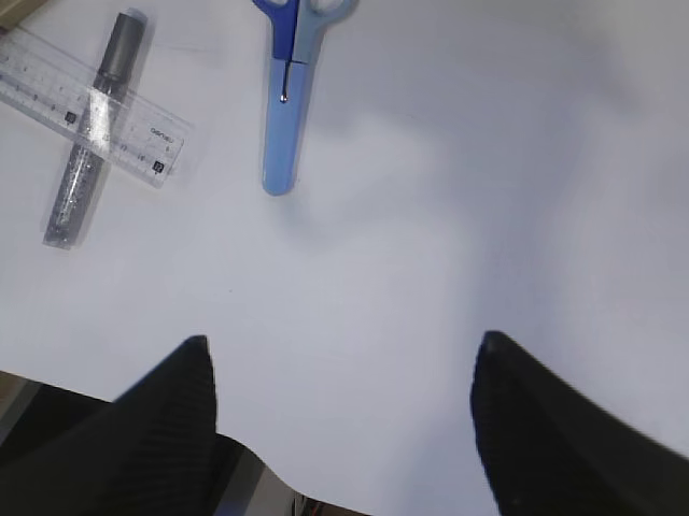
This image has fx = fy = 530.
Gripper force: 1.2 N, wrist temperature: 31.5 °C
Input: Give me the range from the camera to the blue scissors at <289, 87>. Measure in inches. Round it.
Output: 11 inches
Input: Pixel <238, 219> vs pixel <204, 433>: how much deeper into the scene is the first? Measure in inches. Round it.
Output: 7 inches
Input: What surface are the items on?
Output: A white tabletop
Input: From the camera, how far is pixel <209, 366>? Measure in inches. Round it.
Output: 4 inches
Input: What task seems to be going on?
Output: Picking up or sorting stationery
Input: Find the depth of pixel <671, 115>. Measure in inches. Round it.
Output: 10 inches
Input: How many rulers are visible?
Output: There is one ruler.
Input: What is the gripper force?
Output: The gripper force is 1.2 N.
